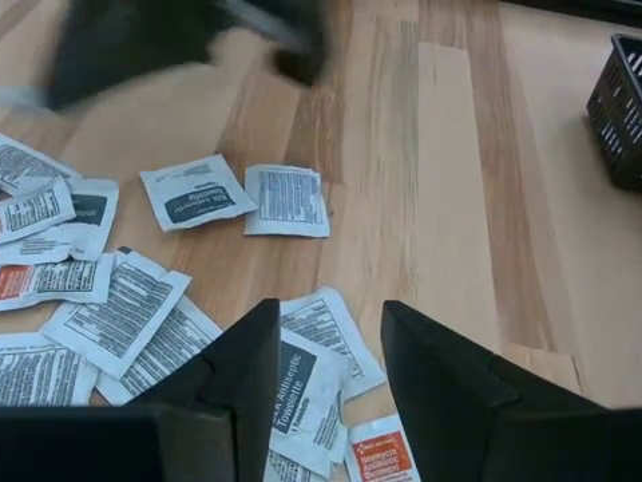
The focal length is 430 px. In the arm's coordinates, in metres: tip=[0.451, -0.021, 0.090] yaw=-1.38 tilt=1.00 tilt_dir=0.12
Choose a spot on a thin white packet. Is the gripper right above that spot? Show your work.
Thin white packet: pixel (18, 216)
Going straight down, the gripper lands at: (289, 414)
Error right in the picture ≈ -0.145 m
Error up in the picture ≈ 0.094 m
Picture right, in the arm's axes = (cos(yaw), sin(yaw)) = (cos(-1.38), sin(-1.38)) = (0.190, -0.982)
Picture up, in the arm's axes = (-sin(yaw), cos(yaw)) = (0.982, 0.190)
Move = error right × picture right + error up × picture up = -0.145 × (0.190, -0.982) + 0.094 × (0.982, 0.190) = (0.065, 0.160) m
Goal = tip + move = (0.451, -0.021) + (0.065, 0.160) = (0.516, 0.139) m
Distance to move = √(0.065² + 0.160²) = 0.173 m
Lined up (within 0.02 m)? 0.173 ≥ 0.02, so no
